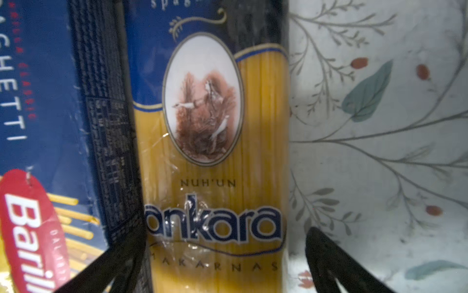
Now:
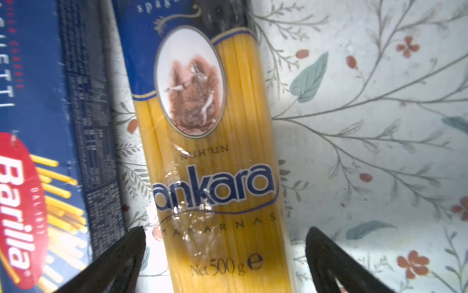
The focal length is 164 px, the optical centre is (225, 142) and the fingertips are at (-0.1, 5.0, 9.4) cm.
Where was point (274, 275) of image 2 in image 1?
out of view
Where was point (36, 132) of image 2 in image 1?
[52, 167]
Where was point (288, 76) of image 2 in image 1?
[340, 90]
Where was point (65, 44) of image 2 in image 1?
[81, 63]
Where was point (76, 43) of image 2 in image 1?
[93, 60]
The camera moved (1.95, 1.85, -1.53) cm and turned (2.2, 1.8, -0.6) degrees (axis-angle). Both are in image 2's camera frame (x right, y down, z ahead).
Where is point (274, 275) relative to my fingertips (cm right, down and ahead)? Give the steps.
Same point in image 1: out of view, so can't triangulate
Depth ≈ 9.2 cm
Right of the camera ≈ 2.8 cm
Down from the camera ≈ 7.0 cm
From the fingertips = (right, down, depth) - fingertips = (2.8, 7.0, 9.2) - (-0.1, 5.0, 9.4) = (2.9, 2.0, -0.2) cm
Between the fingers? maybe
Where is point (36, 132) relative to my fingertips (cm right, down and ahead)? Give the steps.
Same point in image 1: (52, 167)
Lens distortion: small
Without the rotation = (52, 167) rotated by (-2.2, -1.8, 0.6) degrees = (39, 173)
Shift in y = 173 - 132 = 41 px
Pixels from centre = 173 - 142 = 31 px
Depth = (focal length · move down - pixels from centre · move ahead) / shift = (164 · 1.85 - 31 · (-1.53)) / 41 = (303.4 - (-47.43)) / 41 = 350.83 / 41 = 8.6 cm
Right of the camera = (x - centre x) · depth / focal length = (36 - 225) · 8.6 / 164 = -9.9 cm
Down from the camera = (y - centre y) · depth / focal length = (132 - 142) · 8.6 / 164 = -0.5 cm
From the fingertips = (right, down, depth) - fingertips = (-9.9, -0.5, 8.6) - (-0.1, 5.0, 9.4) = (-9.8, -5.5, -0.8) cm
Between the fingers? no
